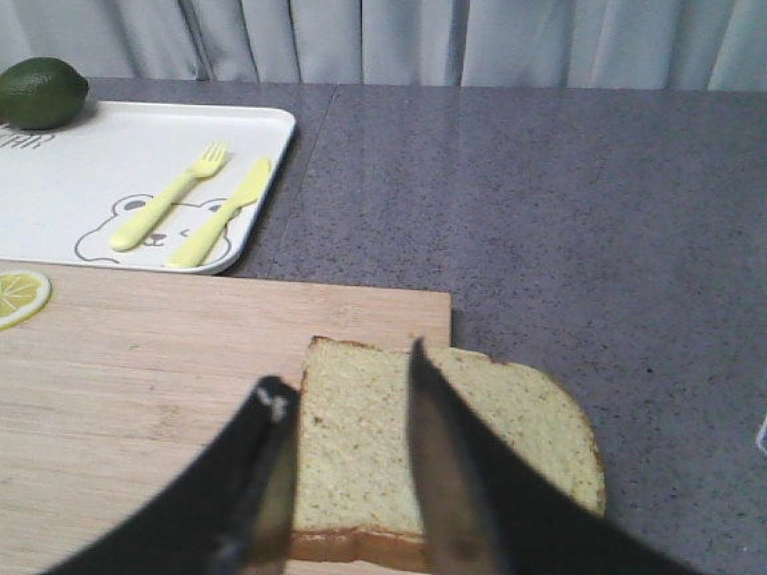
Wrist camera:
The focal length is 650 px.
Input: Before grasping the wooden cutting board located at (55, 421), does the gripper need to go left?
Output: Yes.
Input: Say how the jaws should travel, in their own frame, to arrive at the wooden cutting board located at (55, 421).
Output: Left 149 mm, down 136 mm, forward 187 mm.
